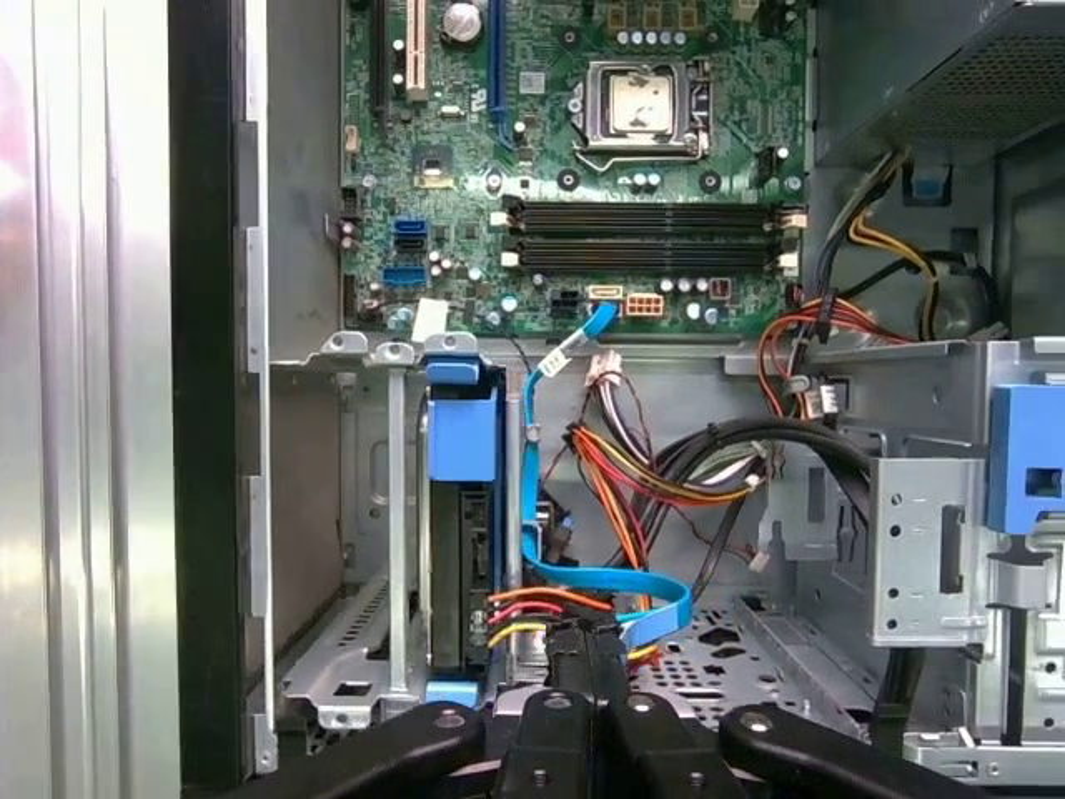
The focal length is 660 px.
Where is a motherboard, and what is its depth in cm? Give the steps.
Position in the image: (556, 157)
Edges: (343, 169), (802, 169)
Span in pixels = 802 − 343 = 459 px
Actual span ≈ 24.7 cm
Depth = focal length × actual span ÷ span in pixels = 660 × 24.7 ÷ 459 = 35.5 cm
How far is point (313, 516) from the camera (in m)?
0.320
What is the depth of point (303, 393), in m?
0.306
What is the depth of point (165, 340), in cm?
37.6
